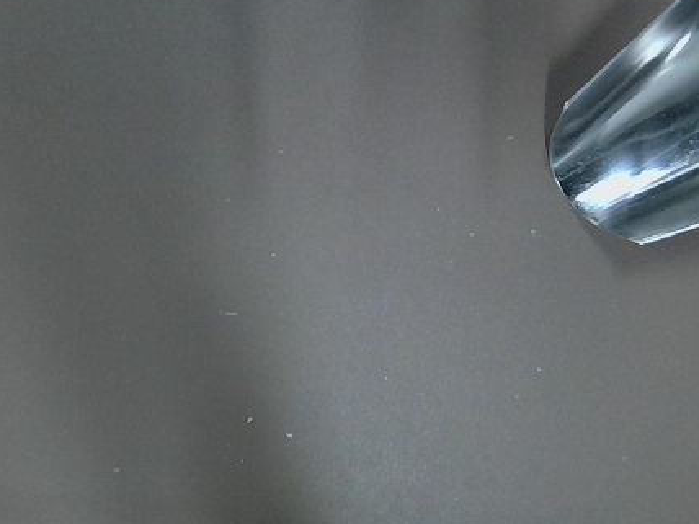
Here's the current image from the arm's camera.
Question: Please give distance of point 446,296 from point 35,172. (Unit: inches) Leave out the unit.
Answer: 7.3

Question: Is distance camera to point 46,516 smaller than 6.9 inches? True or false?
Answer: False

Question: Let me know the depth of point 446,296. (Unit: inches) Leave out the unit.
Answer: 13.4

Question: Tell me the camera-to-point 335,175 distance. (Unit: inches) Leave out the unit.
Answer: 13.0

